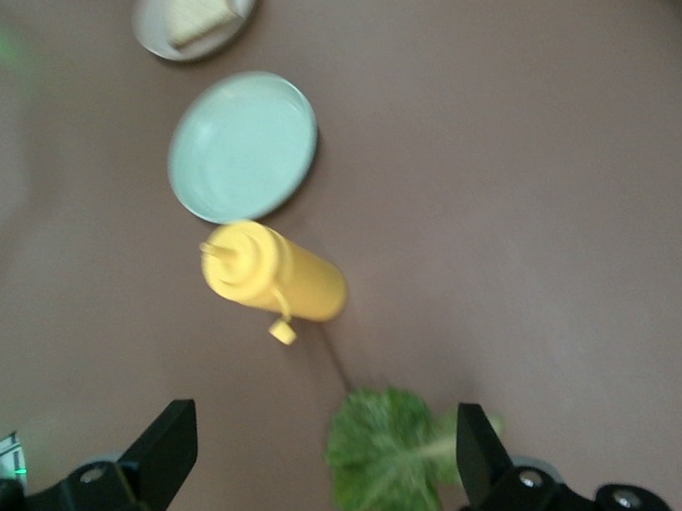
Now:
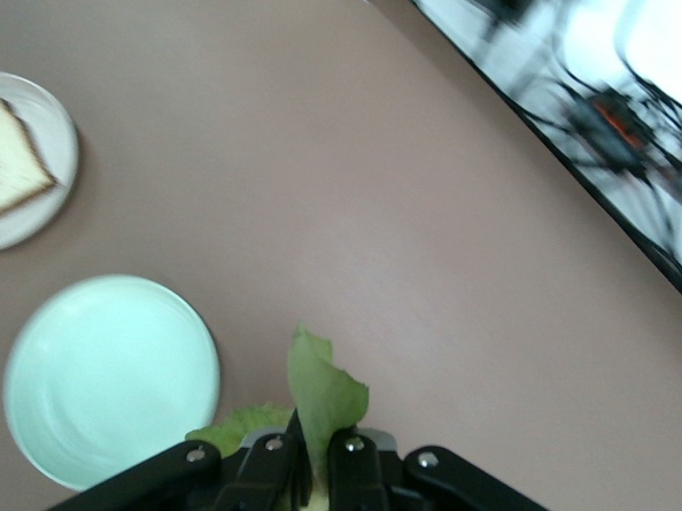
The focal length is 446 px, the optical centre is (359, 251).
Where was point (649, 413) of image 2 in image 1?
out of view
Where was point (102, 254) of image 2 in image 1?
[256, 68]
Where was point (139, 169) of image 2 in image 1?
[296, 9]
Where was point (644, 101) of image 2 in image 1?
out of view
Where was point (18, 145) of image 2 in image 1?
out of view
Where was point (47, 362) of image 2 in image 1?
[203, 136]
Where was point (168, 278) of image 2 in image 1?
[297, 87]
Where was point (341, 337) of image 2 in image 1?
[425, 141]
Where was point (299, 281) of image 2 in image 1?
[399, 94]
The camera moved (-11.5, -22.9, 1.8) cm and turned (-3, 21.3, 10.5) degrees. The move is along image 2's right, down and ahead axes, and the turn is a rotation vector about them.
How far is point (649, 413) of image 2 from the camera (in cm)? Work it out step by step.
Match in image 1: out of view, so can't triangulate
Estimated depth ≈ 44.4 cm
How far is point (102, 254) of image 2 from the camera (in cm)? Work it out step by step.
Match in image 1: (256, 68)
Lens distortion: small
Corrected for the turn = (256, 68) rotated by (3, -21.3, -10.5) degrees = (5, 44)
Disparity in y = 44 - 254 = -210 px
Pixels from centre = 44 - 251 = -207 px
Depth = (focal length × move down - pixels from centre × move ahead) / disparity = (446 × (-22.9) - (-207) × 1.8) / (-210) = (-10213.4 - (-372.6)) / (-210) = -9840.8 / (-210) = 46.9 cm
